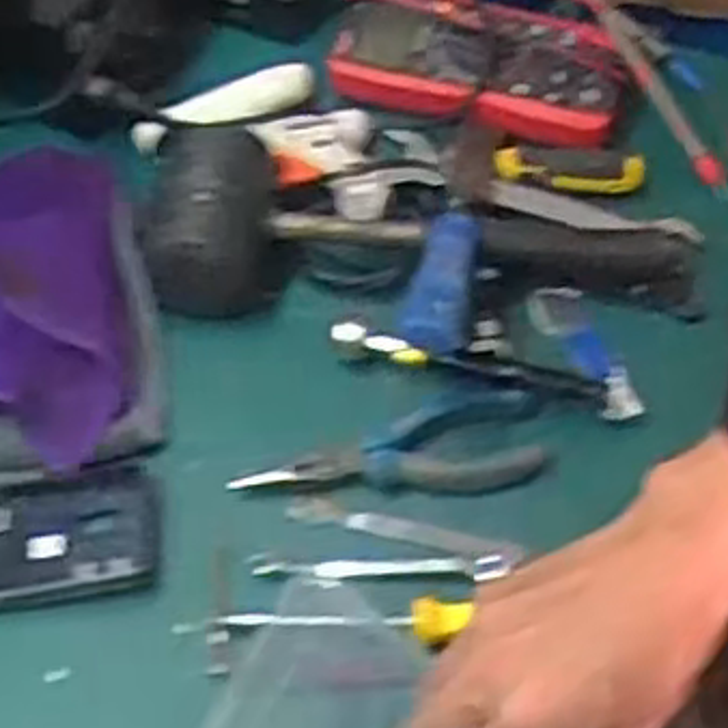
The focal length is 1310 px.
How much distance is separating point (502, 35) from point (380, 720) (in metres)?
0.425

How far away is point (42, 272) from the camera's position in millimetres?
708

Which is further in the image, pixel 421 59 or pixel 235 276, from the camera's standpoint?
pixel 421 59

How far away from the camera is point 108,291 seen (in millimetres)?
720

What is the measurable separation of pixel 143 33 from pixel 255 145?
9.4 centimetres

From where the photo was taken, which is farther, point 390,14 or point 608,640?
point 390,14

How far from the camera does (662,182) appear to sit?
2.569 feet

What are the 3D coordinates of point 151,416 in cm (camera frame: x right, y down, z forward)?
(-11.0, 2.7, 70.1)

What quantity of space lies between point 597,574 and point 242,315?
30.3cm

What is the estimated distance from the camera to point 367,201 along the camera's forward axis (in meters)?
0.744

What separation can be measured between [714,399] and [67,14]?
1.392ft

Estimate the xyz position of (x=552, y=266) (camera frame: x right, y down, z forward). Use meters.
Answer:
(0.108, -0.056, 0.742)

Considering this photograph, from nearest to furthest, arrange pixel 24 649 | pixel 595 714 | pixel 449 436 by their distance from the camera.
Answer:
1. pixel 595 714
2. pixel 24 649
3. pixel 449 436

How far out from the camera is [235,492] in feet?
2.240

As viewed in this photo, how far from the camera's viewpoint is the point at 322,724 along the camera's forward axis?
622 mm

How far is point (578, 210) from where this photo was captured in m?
0.772

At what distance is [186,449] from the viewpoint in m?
0.699

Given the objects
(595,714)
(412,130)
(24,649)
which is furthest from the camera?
(412,130)

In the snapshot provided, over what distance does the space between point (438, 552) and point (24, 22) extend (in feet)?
1.220

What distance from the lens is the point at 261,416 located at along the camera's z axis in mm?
709

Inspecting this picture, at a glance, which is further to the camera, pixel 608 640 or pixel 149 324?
pixel 149 324

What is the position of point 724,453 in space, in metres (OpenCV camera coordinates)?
(0.138, 0.034, 0.497)

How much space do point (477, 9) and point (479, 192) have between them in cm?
14.5
